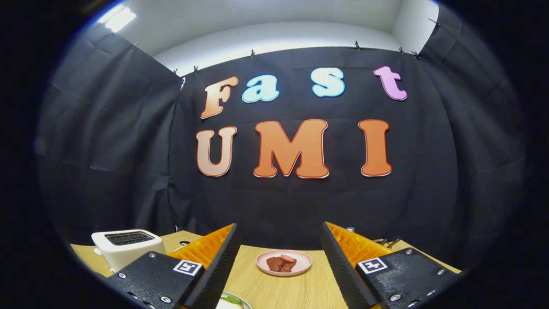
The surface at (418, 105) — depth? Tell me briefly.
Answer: Maybe 0.666m.
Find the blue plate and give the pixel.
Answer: I can't see the blue plate here.
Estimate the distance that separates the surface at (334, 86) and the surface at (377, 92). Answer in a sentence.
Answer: My estimate is 0.249m.
